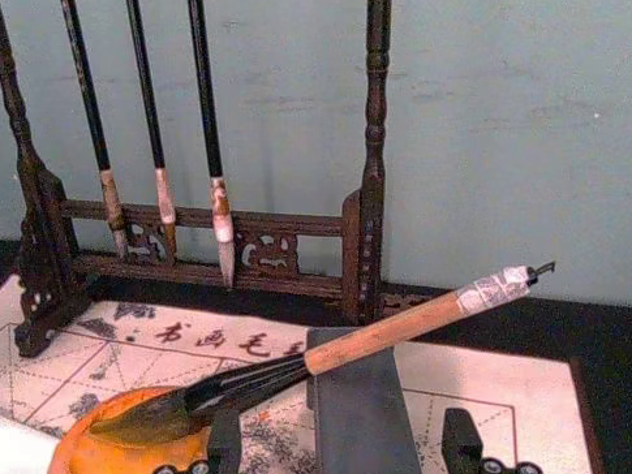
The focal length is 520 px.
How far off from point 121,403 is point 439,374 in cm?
21.0

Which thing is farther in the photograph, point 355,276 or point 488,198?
point 488,198

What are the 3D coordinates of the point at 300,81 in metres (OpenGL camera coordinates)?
(-0.013, 0.126, -0.425)

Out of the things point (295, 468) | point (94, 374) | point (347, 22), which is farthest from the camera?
point (347, 22)

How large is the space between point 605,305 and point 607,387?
0.114 metres

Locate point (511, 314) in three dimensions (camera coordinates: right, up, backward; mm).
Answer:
(160, -64, -416)

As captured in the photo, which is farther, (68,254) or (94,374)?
(68,254)

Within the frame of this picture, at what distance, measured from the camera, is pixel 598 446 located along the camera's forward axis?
0.947ft

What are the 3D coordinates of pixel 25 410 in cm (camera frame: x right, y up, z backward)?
(-19.5, -11.7, -33.7)

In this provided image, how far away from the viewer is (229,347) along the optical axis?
0.388 m

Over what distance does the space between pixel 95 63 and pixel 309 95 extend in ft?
0.661

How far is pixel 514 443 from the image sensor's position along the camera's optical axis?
29.4 centimetres

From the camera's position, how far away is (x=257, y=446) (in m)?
0.299

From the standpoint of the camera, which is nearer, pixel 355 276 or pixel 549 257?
pixel 355 276

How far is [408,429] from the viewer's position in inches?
9.13

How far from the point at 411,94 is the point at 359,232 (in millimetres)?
139

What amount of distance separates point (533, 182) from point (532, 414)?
0.184m

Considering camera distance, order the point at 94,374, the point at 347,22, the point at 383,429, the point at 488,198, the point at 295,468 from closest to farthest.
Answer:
the point at 383,429 → the point at 295,468 → the point at 94,374 → the point at 347,22 → the point at 488,198

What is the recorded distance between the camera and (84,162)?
1.694 feet

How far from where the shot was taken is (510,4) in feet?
1.180

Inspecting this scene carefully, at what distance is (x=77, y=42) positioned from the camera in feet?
1.038

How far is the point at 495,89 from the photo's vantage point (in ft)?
1.263
